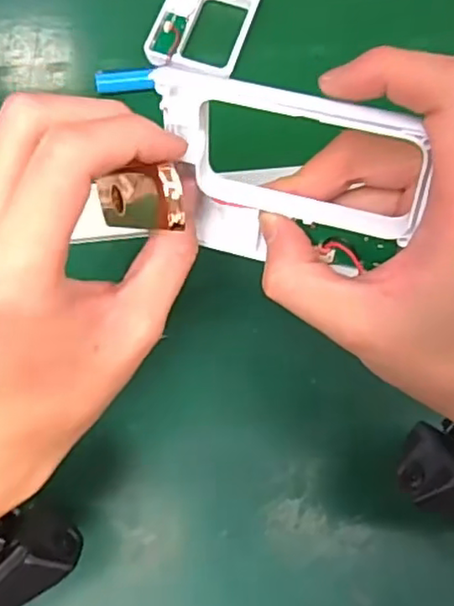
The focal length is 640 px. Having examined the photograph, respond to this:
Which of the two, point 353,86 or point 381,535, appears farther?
point 381,535

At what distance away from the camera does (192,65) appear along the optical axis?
46.2cm

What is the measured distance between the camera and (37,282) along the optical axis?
18.0 centimetres

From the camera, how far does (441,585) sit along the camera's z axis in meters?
0.36

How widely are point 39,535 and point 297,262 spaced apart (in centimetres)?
16.0

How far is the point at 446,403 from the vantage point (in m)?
0.23

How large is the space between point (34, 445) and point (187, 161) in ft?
0.36

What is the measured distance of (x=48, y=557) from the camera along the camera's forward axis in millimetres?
273

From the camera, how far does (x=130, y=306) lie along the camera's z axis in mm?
213

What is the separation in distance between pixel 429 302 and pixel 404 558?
0.716 ft

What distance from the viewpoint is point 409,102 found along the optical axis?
0.573 ft

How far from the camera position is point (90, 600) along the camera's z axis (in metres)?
0.37

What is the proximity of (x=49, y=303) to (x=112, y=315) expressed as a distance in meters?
0.03

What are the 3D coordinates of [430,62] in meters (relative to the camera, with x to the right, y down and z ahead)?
(0.056, -0.066, 0.169)

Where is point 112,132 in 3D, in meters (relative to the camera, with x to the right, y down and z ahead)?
(-0.033, -0.049, 0.181)

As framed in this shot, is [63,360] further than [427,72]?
Yes

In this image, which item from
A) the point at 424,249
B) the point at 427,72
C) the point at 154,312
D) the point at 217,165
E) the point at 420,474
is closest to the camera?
the point at 427,72

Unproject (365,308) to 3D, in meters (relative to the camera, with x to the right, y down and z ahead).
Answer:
(0.044, 0.002, 0.205)

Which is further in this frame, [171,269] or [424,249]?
[171,269]

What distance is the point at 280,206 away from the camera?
22.1 cm

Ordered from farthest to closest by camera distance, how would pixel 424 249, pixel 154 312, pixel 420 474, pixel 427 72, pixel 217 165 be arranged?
pixel 217 165 → pixel 420 474 → pixel 154 312 → pixel 424 249 → pixel 427 72

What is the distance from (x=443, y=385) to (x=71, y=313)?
125 millimetres

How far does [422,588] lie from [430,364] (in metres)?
0.20
